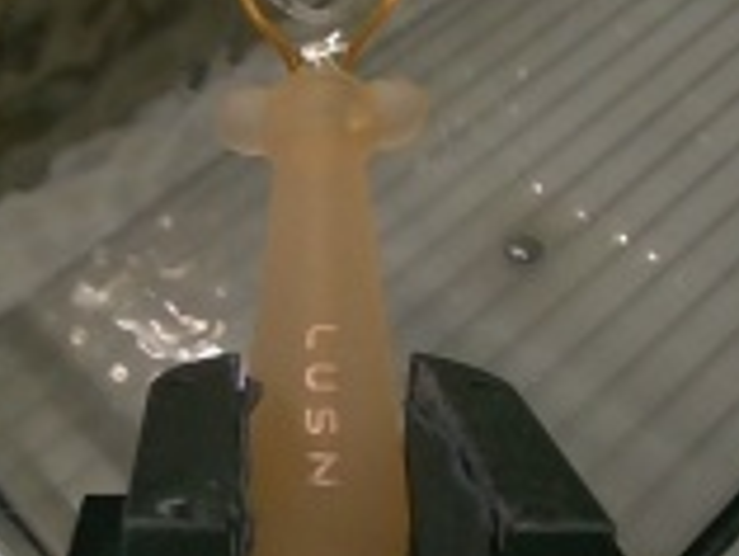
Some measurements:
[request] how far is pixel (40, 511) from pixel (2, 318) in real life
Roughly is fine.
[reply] 53 millimetres
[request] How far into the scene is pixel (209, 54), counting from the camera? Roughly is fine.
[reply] 241 millimetres
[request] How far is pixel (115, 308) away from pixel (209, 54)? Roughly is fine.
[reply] 63 millimetres
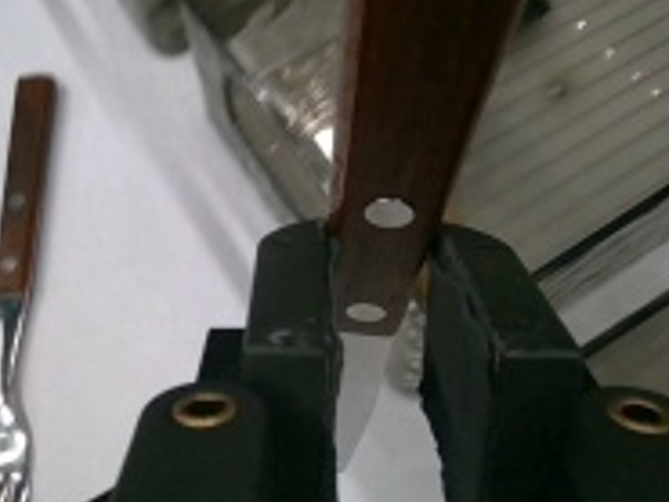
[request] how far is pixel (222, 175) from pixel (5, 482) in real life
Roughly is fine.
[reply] 137 millimetres
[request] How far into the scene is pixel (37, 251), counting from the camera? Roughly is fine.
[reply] 299 millimetres
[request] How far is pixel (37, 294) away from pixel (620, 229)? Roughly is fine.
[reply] 204 millimetres
